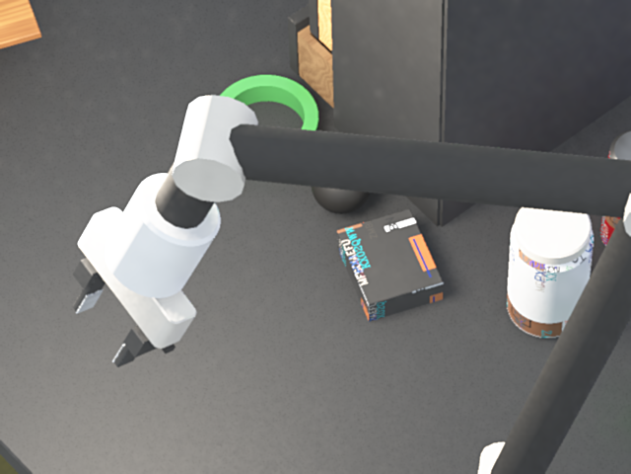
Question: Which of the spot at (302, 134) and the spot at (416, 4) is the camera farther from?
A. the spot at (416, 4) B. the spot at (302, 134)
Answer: A

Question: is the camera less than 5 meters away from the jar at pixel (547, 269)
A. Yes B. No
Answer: A

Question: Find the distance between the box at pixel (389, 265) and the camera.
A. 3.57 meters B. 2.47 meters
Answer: B

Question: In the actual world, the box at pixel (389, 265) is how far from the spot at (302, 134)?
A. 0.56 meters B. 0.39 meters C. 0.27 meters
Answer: A

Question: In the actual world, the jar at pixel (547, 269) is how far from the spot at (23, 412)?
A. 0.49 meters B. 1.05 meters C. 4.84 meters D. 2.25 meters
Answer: A

